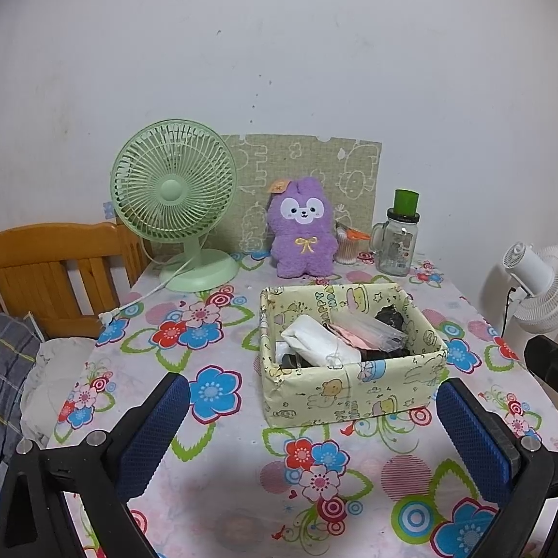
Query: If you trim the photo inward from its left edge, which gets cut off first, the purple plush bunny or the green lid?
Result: the purple plush bunny
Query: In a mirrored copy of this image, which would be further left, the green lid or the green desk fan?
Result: the green lid
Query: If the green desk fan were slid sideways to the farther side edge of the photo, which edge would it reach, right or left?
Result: right
